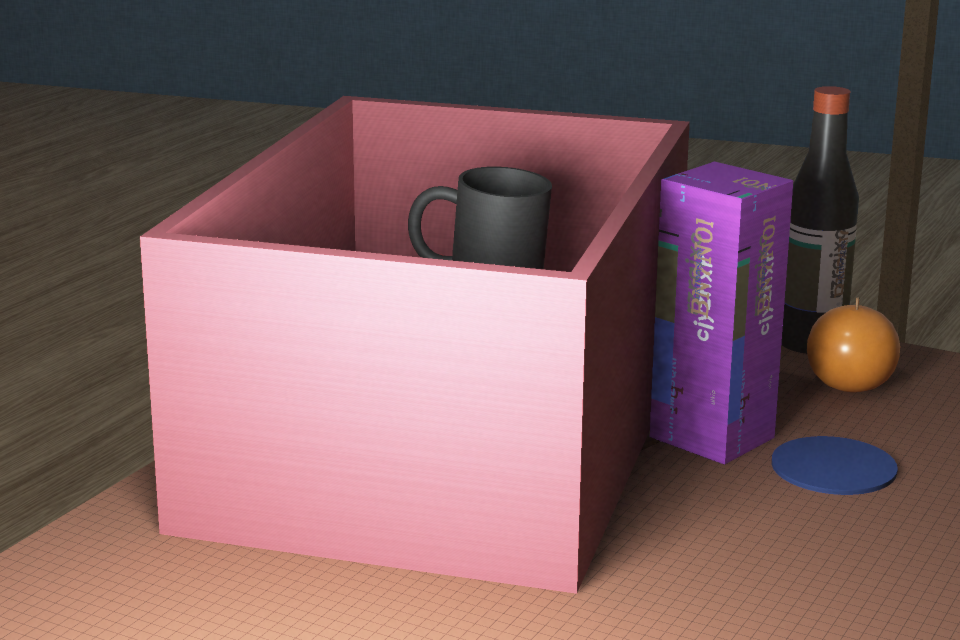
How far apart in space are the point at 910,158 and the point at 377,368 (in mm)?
2129

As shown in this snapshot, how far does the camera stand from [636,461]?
136.2cm

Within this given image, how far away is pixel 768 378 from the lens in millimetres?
1371

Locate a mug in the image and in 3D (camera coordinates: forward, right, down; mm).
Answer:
(491,217), at (1287, 8, -74)

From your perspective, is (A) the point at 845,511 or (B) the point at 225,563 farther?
(A) the point at 845,511

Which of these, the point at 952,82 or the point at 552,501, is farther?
the point at 952,82

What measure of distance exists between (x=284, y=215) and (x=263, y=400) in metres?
0.241

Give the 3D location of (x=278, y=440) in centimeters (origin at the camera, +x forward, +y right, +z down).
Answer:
(119.3, -13.6, 8.1)

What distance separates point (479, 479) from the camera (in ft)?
3.812

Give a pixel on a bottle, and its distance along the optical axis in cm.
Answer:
(821, 223), 152.4 cm

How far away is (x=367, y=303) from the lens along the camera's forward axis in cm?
113.9

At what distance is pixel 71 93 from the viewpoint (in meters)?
5.487

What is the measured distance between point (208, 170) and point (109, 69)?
38.42 inches

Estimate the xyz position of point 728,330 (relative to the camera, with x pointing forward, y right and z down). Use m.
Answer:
(1.318, 0.185, 0.008)

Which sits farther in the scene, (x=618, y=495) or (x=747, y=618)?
(x=618, y=495)

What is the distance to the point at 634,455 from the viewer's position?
1.351 m

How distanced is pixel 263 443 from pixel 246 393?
37 mm

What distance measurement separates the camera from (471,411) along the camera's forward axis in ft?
3.760

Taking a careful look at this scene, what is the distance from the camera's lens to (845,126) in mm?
1514
